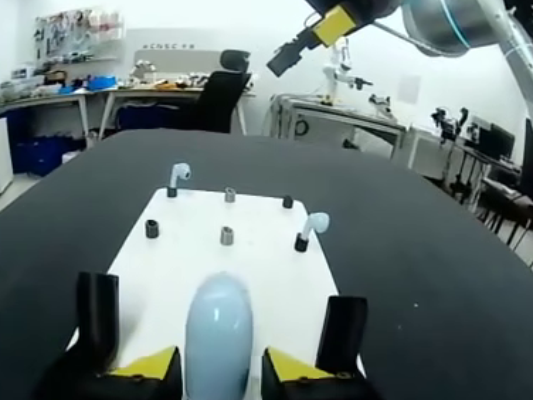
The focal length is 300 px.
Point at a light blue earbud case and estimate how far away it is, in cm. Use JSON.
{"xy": [219, 326], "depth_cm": 8.9}
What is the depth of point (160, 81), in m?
2.520
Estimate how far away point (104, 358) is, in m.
0.122
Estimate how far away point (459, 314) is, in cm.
18.7
